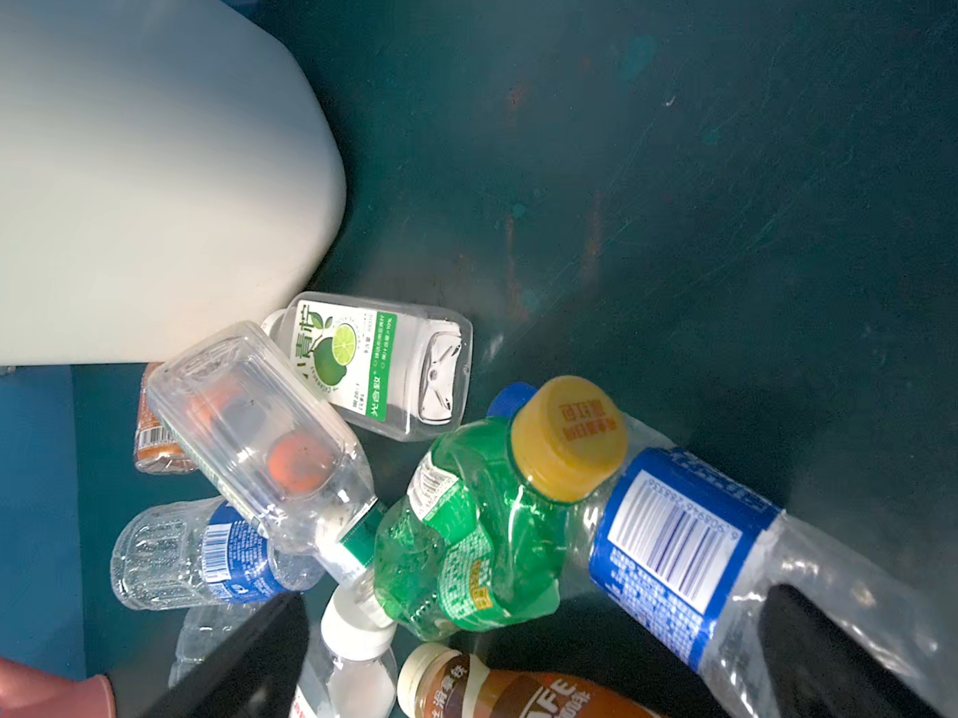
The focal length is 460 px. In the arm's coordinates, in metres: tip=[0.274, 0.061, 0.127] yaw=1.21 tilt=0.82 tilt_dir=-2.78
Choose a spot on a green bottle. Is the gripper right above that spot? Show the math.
Green bottle: at (469, 541)
Spot straight below the gripper: (631, 542)
Gap right in the picture ≈ -0.061 m
Gap up in the picture ≈ -0.008 m
Picture right, in the arm's axes = (cos(yaw), sin(yaw)) = (cos(1.21), sin(1.21)) = (0.353, 0.936)
Picture up, in the arm's axes = (-sin(yaw), cos(yaw)) = (-0.936, 0.353)
Move = gap right · picture right + gap up · picture up = -0.061 · (0.353, 0.936) + (-0.008) · (-0.936, 0.353) = (-0.014, -0.060) m
Target = tip + move = (0.274, 0.061) + (-0.014, -0.060) = (0.260, 0.001) m
Length of the move = √((-0.014)² + (-0.060)²) = 0.062 m
Lined up (within 0.02 m)? 0.062 ≥ 0.02, so no
